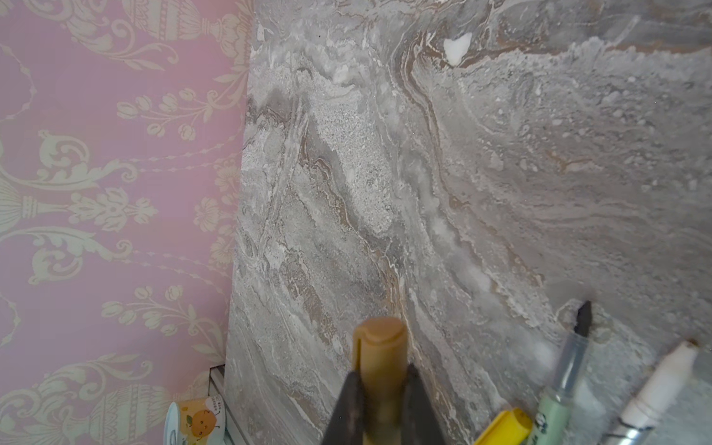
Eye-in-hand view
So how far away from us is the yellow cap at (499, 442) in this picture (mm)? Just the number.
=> 161
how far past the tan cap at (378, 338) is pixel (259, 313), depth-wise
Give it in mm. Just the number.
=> 338
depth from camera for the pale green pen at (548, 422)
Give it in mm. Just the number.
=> 141
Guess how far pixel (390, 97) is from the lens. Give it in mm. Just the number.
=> 242
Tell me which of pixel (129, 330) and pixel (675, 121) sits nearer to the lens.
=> pixel (675, 121)
